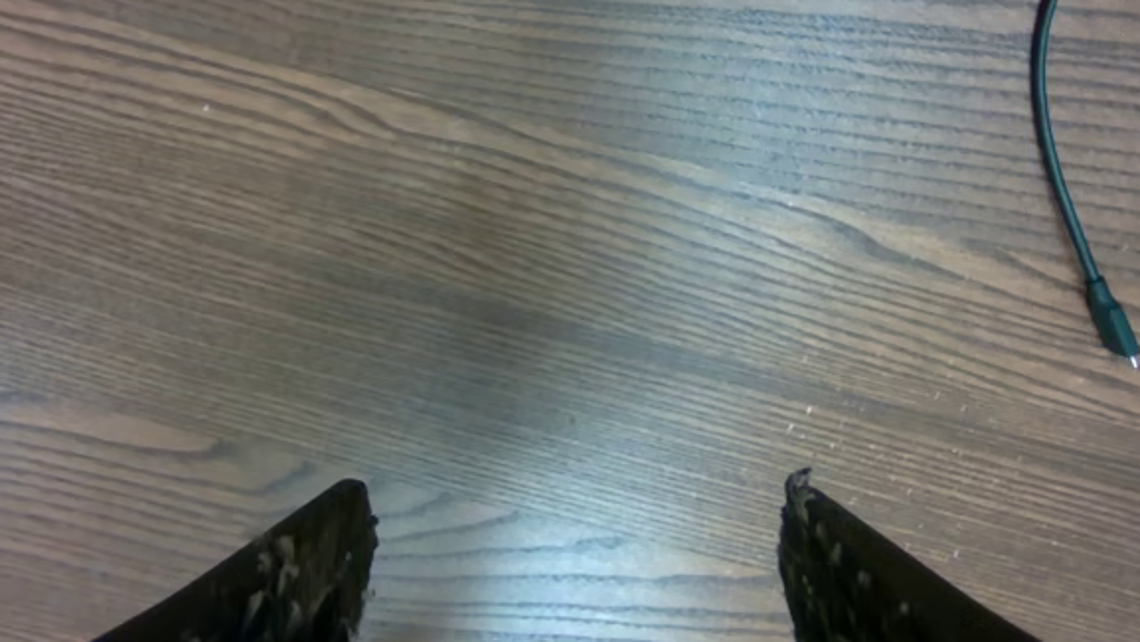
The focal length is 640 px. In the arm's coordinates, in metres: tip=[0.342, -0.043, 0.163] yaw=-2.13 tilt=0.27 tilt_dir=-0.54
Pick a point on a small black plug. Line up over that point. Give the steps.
Small black plug: at (1119, 338)
Going straight down, the gripper lands at: (582, 296)
Gap right in the image ≈ 0.220 m
Gap up in the image ≈ -0.013 m
Image right, in the arm's axes = (cos(yaw), sin(yaw)) = (cos(-2.13), sin(-2.13)) = (-0.531, -0.848)
Image up, in the arm's axes = (-sin(yaw), cos(yaw)) = (0.848, -0.531)
Move = gap right * image right + gap up * image up = 0.220 * (-0.531, -0.848) + (-0.013) * (0.848, -0.531) = (-0.128, -0.180) m
New position = tip + move = (0.342, -0.043) + (-0.128, -0.180) = (0.214, -0.223) m
Distance to move = sqrt((-0.128)^2 + (-0.180)^2) = 0.221 m
Lined up before the move (within 0.02 m)? 0.221 >= 0.02, so no
